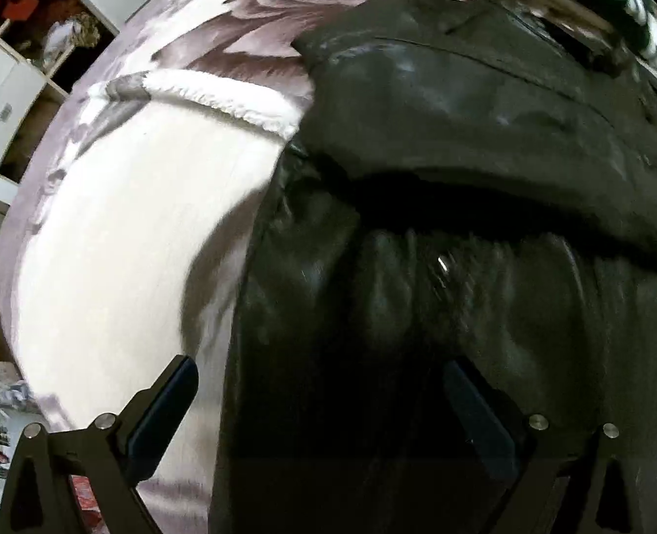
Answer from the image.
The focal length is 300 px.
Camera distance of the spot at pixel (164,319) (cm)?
approximately 17.0 cm

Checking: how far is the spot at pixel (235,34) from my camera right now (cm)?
approximately 21.8 cm

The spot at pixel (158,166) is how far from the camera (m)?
approximately 0.204 m

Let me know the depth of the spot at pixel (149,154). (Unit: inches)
approximately 8.3 in

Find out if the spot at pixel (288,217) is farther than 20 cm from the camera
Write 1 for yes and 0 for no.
0

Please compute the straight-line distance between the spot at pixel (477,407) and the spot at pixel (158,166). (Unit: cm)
approximately 25.4 cm

